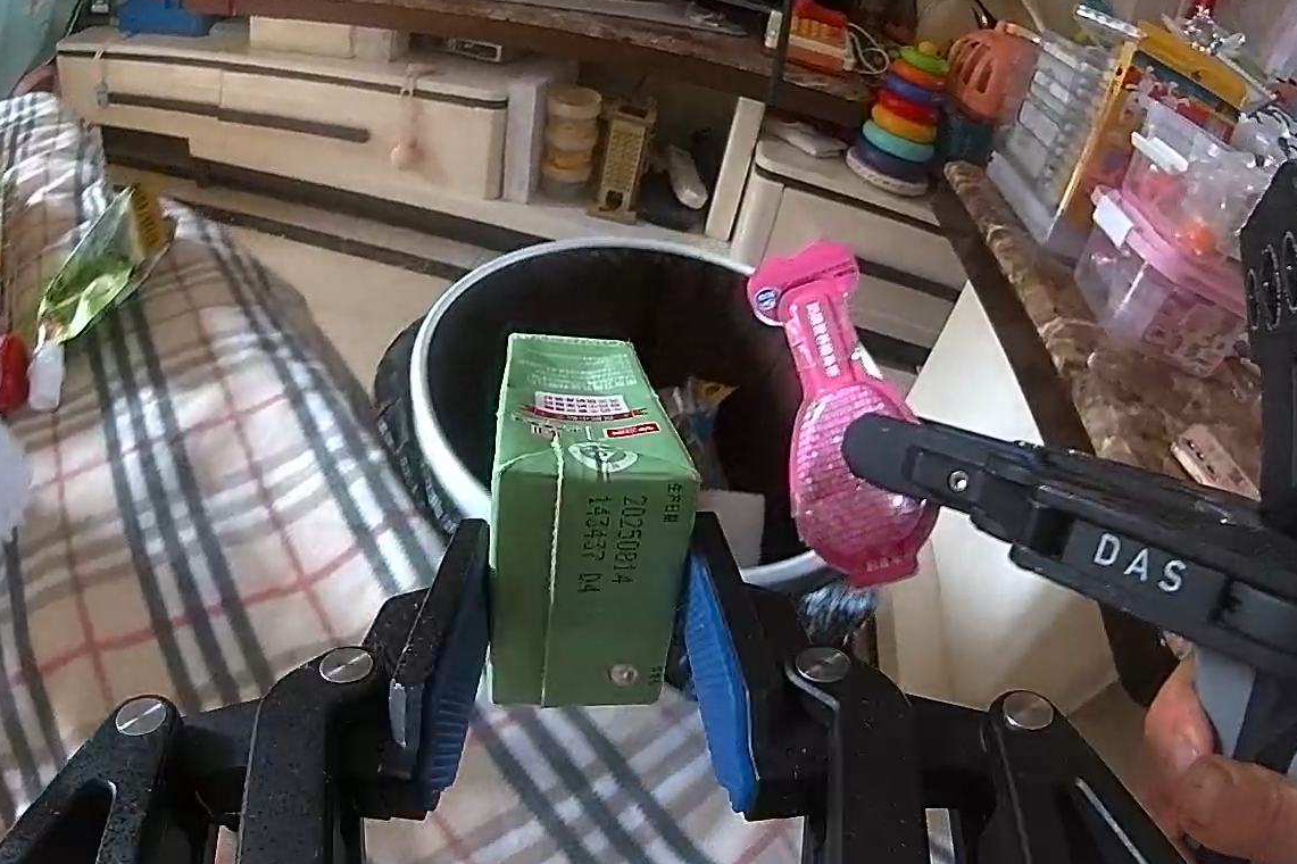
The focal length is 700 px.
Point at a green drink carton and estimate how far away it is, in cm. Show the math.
Position in the image: (587, 521)
Endpoints: (489, 517), (692, 528)
Span in the image = sqrt((692 - 489)^2 + (528 - 517)^2) = 203 px
Real span: about 3.0 cm
Depth = focal length * real span / span in the image = 700 * 3.0 / 203 = 10.3 cm
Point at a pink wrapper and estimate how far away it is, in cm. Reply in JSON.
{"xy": [828, 455], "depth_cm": 18.8}
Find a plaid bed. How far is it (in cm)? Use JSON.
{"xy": [160, 521], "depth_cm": 20.8}
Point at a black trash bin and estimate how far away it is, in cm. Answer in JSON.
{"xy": [501, 305], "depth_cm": 32.1}
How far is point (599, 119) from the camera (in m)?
1.133
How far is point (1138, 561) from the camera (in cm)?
9.3
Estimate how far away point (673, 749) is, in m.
0.183
